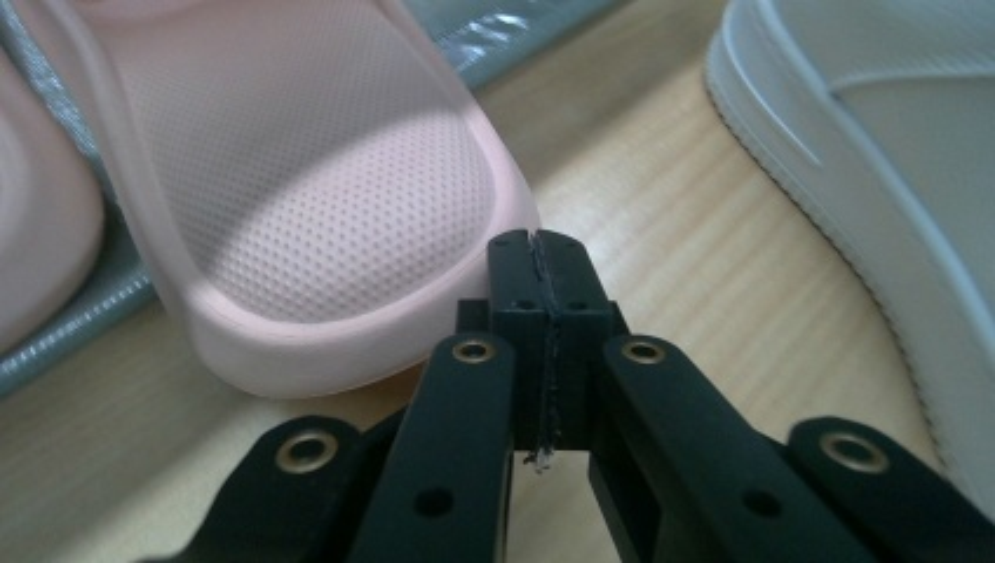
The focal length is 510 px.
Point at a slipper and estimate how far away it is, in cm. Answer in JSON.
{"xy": [320, 184], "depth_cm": 11.1}
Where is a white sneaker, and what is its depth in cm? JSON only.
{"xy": [850, 80], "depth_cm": 13.6}
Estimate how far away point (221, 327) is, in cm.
10.1
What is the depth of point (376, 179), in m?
0.112
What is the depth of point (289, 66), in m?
0.132
